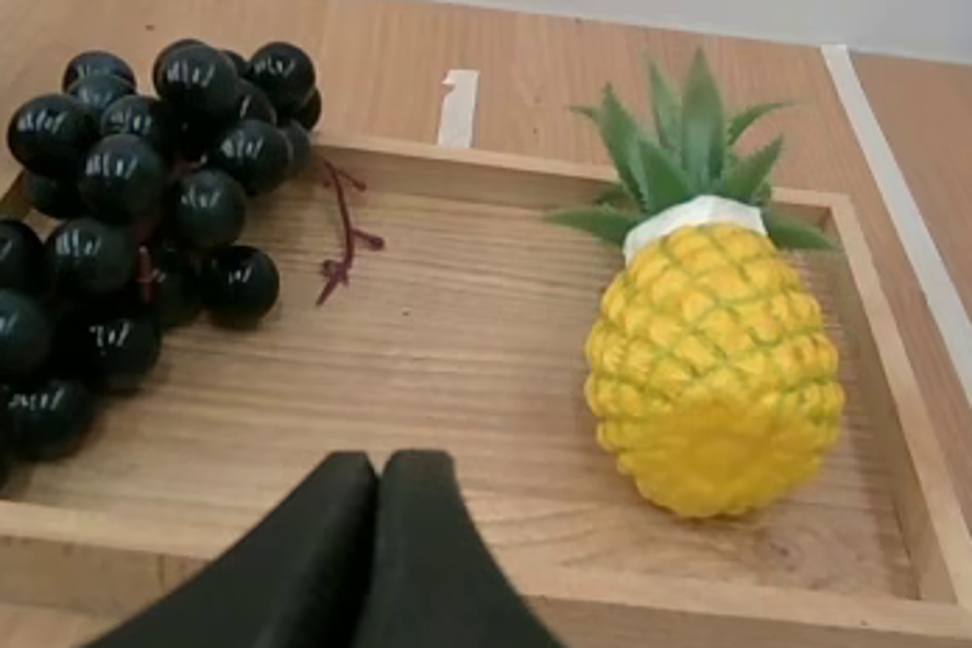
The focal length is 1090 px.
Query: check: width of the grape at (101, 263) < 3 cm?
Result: yes
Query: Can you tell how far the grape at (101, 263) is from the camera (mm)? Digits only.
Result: 251
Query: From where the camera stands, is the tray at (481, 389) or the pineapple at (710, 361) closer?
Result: pineapple
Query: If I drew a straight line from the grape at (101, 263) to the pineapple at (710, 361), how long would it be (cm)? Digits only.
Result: 14.0
